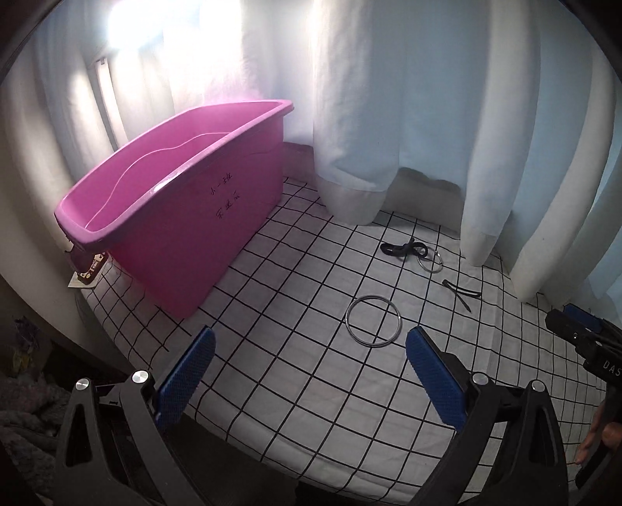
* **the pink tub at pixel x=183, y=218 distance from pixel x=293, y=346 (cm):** 18.6
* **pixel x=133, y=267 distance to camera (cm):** 17.9
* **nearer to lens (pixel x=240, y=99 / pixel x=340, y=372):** pixel x=340, y=372
